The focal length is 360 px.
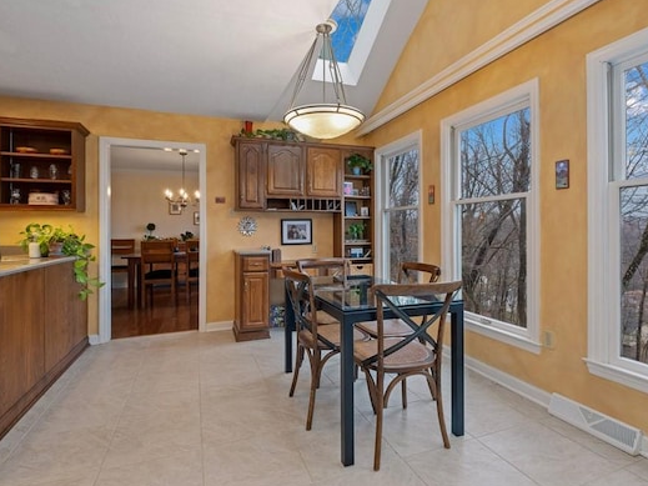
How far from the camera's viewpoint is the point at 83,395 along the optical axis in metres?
2.75

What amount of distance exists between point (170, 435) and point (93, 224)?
286 centimetres

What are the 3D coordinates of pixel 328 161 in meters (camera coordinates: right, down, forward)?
(0.07, -1.04, 4.63)

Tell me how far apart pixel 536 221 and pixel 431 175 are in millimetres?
1272

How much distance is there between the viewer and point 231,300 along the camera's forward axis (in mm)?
4619

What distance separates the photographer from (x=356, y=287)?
2.62 metres

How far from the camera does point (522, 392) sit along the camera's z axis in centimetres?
263

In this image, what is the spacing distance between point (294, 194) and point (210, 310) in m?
1.78

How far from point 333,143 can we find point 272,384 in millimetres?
3195

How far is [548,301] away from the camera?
2.48m

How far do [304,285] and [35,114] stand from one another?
12.0 feet

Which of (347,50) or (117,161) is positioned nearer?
(347,50)

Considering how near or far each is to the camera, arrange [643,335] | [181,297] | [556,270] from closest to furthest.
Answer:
[643,335] → [556,270] → [181,297]

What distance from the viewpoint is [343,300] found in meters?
2.20

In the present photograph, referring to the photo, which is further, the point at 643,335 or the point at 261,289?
the point at 261,289

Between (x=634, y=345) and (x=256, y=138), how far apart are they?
12.9 feet

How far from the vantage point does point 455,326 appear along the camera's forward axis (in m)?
2.18

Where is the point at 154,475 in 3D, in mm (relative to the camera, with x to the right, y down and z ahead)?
(-847, 1159, 1839)

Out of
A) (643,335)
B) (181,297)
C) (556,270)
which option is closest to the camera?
(643,335)

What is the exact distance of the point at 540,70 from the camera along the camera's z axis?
2.48m

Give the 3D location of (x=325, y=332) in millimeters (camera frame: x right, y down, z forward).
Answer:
(10, 638, 2585)

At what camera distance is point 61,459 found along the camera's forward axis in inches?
78.1
